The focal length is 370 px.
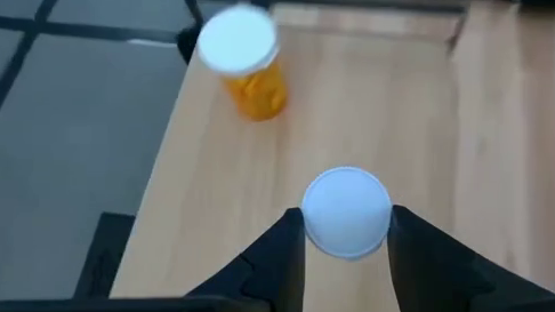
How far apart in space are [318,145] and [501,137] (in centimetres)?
24.8

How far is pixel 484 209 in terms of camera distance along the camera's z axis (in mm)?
353

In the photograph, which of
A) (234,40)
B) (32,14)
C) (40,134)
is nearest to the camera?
(234,40)

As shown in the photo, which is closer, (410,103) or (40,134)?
(410,103)

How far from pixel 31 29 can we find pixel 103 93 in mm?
548

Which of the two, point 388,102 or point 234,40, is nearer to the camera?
point 234,40

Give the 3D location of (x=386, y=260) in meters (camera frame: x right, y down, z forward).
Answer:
(0.065, 0.062, 0.216)

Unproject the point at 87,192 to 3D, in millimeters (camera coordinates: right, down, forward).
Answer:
(-669, 130, 1362)

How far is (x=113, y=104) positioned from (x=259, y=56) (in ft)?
4.71

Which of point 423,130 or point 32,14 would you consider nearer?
point 423,130

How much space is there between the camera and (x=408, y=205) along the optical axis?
0.23 meters

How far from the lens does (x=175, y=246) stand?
241 millimetres

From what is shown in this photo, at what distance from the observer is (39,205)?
1374mm

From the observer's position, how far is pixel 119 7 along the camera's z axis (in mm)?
1699

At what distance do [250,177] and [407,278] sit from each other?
175 mm

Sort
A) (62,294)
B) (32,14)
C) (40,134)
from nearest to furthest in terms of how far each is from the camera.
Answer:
1. (62,294)
2. (40,134)
3. (32,14)

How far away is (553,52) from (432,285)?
0.47 meters

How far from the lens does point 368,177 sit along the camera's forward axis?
10.4cm

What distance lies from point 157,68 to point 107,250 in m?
1.02

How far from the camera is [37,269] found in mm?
1283

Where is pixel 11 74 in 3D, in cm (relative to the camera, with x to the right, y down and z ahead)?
(-110.6, -33.8, 164.0)

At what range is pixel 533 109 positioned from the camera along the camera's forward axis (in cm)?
38.3

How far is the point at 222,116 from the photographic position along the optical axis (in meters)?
0.27
